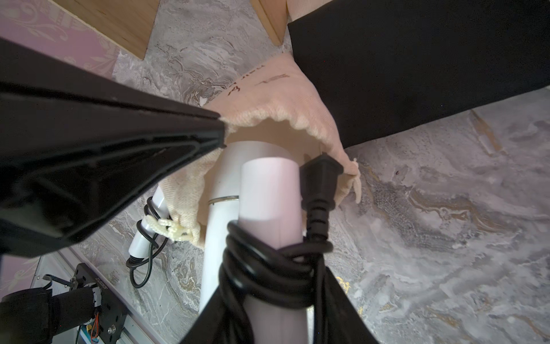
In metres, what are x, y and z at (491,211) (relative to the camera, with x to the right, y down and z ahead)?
(0.209, 0.039, 0.186)

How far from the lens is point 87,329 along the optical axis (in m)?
0.388

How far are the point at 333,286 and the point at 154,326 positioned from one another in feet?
1.355

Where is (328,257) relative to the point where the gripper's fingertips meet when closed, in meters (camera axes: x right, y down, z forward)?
(0.066, 0.052, 0.144)

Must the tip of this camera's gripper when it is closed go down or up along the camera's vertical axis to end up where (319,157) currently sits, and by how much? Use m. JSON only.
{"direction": "up", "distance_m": 0.056}

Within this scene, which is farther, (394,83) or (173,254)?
(173,254)

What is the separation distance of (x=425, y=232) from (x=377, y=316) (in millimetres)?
100

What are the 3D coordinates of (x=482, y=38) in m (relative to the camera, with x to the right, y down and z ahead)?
(0.207, -0.121, 0.192)

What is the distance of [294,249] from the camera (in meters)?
0.078

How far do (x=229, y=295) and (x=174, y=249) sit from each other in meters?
0.334

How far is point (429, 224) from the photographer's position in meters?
0.204

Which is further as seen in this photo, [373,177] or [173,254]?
[173,254]

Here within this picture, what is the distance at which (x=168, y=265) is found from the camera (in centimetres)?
34.5

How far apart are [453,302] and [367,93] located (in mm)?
219

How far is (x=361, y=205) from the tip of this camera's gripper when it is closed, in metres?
0.173

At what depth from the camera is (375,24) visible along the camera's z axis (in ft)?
0.793

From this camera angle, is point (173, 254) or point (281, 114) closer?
point (281, 114)

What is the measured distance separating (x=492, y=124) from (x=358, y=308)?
228mm

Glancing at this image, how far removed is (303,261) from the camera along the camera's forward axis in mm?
80

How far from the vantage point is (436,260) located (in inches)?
7.77

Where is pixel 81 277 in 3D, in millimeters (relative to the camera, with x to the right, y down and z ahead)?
(-435, 227, 432)

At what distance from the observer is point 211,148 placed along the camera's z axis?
0.320 ft

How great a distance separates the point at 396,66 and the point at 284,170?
0.218 metres

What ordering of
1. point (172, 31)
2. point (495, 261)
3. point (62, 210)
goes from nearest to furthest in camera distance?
point (62, 210), point (495, 261), point (172, 31)

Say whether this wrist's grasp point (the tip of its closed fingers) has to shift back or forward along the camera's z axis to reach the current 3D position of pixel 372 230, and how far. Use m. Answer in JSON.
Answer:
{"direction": "forward", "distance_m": 0.129}

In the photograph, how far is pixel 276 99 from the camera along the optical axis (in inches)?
3.84

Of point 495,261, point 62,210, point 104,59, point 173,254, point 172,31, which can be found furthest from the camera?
point 104,59
